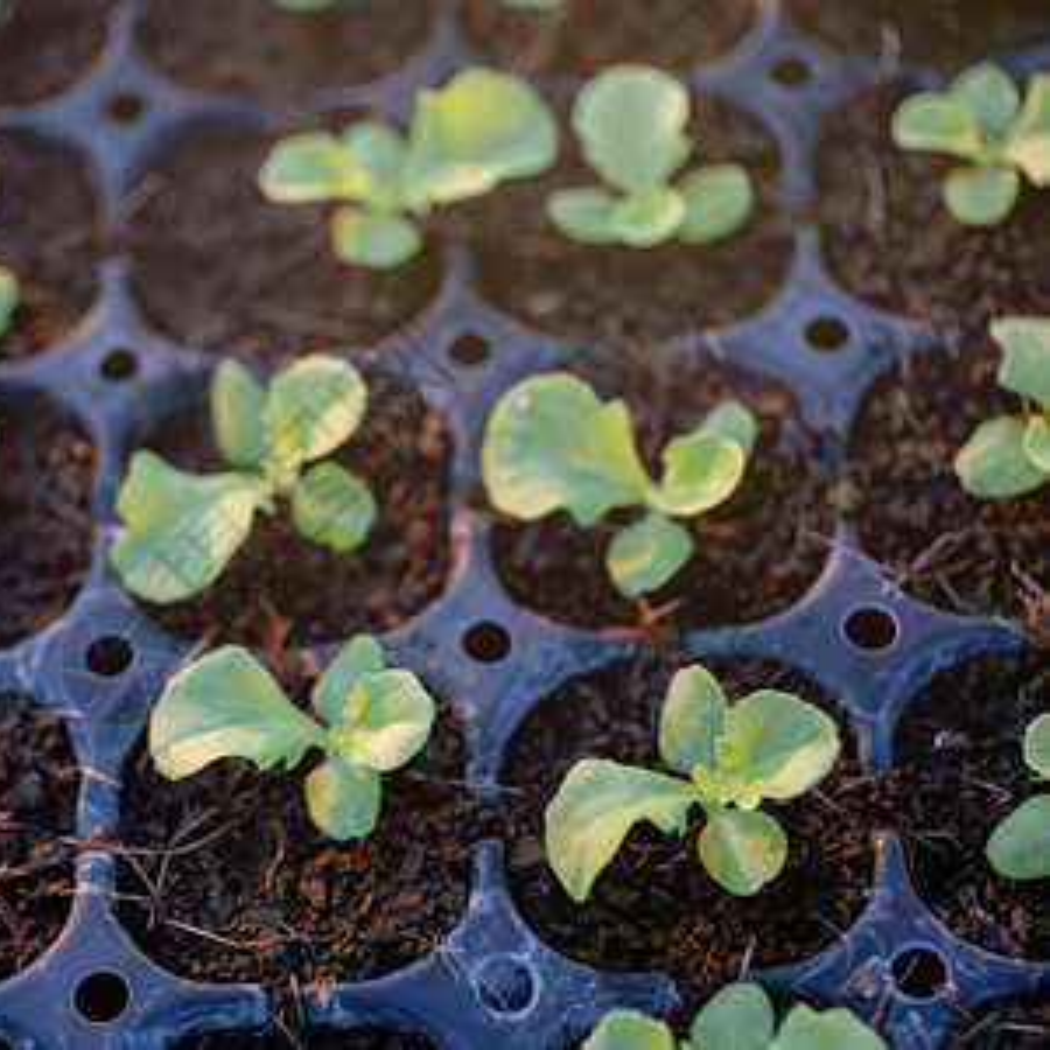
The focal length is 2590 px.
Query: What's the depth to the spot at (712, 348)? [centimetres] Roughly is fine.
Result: 36 cm
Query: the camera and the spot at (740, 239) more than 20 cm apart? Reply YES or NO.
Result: YES
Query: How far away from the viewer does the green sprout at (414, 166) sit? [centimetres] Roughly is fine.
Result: 37 cm
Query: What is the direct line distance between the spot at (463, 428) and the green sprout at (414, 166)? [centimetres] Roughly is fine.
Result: 4 cm
